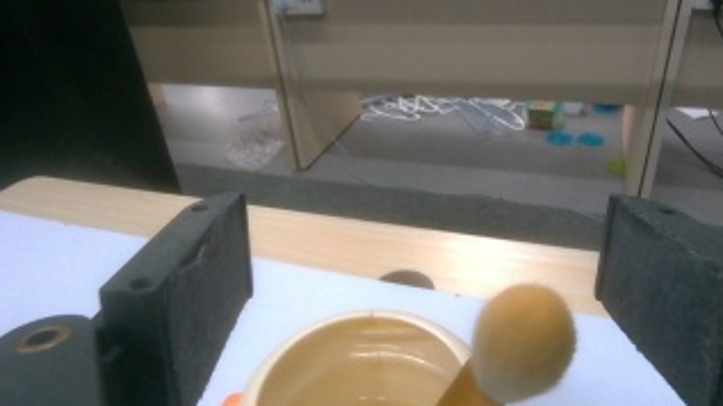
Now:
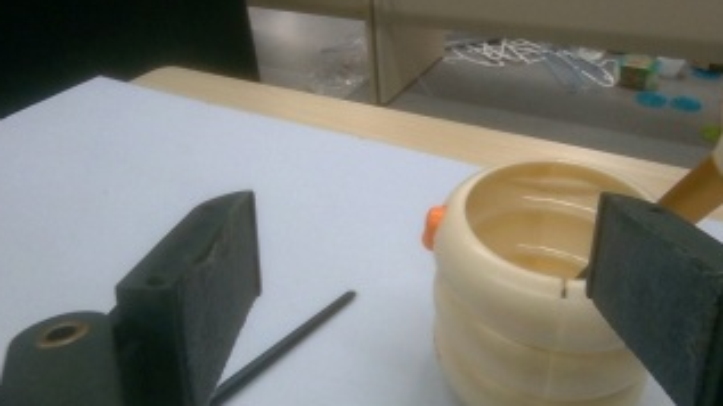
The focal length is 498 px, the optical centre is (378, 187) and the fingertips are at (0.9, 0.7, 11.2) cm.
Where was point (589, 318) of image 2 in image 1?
out of view
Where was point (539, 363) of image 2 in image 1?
out of view
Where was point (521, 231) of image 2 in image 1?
[363, 380]
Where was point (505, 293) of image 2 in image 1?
out of view
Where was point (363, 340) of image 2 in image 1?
out of view
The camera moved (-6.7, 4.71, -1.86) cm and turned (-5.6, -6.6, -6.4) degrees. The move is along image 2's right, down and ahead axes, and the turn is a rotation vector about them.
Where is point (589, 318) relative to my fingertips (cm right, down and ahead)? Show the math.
Same point in image 1: out of view, so can't triangulate
Estimated depth ≈ 17.7 cm
Right of the camera = (x - centre x) · depth / focal length = (589 - 378) · 17.7 / 498 = 7.5 cm
Down from the camera = (y - centre y) · depth / focal length = (318 - 187) · 17.7 / 498 = 4.7 cm
From the fingertips = (right, down, depth) - fingertips = (7.5, 4.7, 17.7) - (0.9, 0.7, 11.2) = (6.6, 4.0, 6.5) cm
Between the fingers? no
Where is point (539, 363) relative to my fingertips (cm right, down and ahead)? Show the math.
Same point in image 1: out of view, so can't triangulate
Estimated depth ≈ 19.6 cm
Right of the camera = (x - centre x) · depth / focal length = (539 - 378) · 19.6 / 498 = 6.3 cm
Down from the camera = (y - centre y) · depth / focal length = (363 - 187) · 19.6 / 498 = 6.9 cm
From the fingertips = (right, down, depth) - fingertips = (6.3, 6.9, 19.6) - (0.9, 0.7, 11.2) = (5.4, 6.2, 8.4) cm
Between the fingers? no
